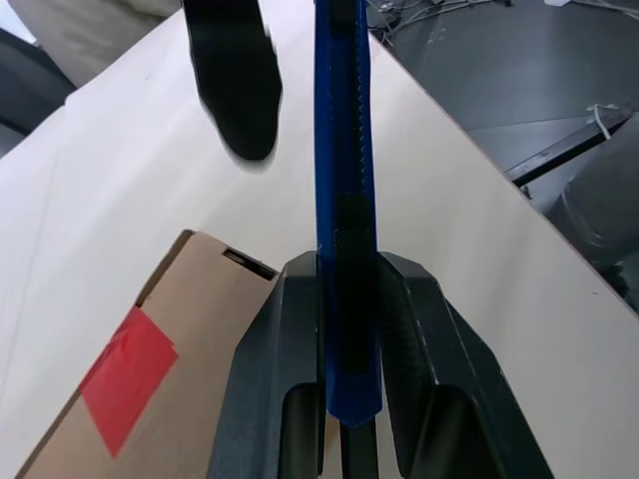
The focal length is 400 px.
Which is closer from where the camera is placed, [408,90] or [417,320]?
[417,320]

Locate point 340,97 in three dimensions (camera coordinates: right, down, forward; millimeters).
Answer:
(6, -38, 103)

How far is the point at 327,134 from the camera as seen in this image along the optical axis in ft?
0.329

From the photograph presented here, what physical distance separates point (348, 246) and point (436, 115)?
203mm

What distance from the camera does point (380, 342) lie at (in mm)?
87

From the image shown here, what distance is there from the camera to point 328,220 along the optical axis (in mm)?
94

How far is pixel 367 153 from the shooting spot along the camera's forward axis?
10.0cm

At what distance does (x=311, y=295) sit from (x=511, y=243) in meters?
0.150

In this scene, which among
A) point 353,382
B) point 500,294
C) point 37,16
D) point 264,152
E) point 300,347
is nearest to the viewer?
point 300,347

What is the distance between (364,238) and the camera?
3.60 inches

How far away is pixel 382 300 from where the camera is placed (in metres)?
0.085

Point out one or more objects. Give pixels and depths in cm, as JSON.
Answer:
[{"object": "blue cutter", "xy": [344, 150], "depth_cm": 9.9}]

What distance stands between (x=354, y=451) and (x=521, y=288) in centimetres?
11.7

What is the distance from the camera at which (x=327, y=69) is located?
10.5 cm

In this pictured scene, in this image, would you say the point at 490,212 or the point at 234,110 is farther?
the point at 490,212

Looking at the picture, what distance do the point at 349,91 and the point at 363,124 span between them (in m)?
0.010

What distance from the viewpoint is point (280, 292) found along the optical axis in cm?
7.4

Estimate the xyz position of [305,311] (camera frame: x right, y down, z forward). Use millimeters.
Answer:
(-2, 12, 68)
